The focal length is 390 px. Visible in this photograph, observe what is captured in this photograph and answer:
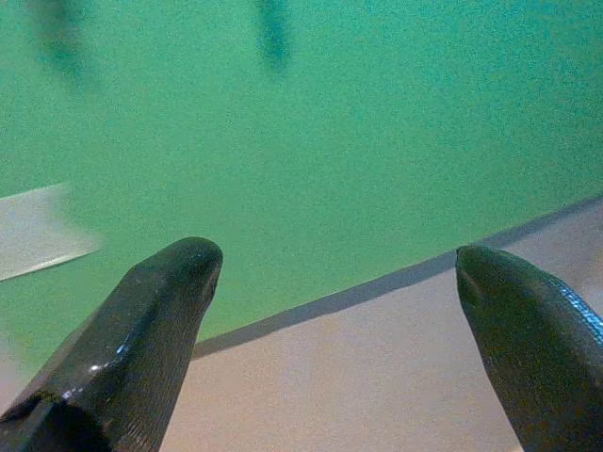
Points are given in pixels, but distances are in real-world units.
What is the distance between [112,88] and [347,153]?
149 mm

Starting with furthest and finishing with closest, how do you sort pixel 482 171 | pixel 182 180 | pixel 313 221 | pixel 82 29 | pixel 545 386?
pixel 482 171, pixel 313 221, pixel 182 180, pixel 82 29, pixel 545 386

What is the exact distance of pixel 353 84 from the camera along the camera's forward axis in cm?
24.7

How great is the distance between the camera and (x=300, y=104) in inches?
9.34

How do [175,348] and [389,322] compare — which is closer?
[175,348]

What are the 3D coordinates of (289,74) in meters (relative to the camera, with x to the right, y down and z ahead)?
(-0.010, -0.090, 0.226)

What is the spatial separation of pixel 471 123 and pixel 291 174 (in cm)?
15.7

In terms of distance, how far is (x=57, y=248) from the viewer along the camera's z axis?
21.6cm

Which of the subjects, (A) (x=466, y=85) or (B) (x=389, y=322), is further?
(B) (x=389, y=322)

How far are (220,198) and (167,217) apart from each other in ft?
0.11

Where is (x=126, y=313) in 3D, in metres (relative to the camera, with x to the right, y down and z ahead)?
(-0.031, 0.015, 0.065)

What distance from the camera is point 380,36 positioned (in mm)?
239

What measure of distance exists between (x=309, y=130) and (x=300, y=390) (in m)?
0.27

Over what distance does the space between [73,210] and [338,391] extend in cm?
32.4

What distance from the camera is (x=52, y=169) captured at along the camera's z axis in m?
0.20

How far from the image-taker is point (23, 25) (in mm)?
168

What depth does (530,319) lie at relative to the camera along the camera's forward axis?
0.07 metres

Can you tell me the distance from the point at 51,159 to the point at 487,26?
0.29 meters

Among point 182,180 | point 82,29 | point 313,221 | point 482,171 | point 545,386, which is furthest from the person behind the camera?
point 482,171

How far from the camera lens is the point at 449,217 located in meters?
0.35

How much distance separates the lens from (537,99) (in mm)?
325

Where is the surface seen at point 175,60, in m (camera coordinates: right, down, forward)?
(-0.068, -0.087, 0.198)

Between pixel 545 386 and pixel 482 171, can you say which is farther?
pixel 482 171
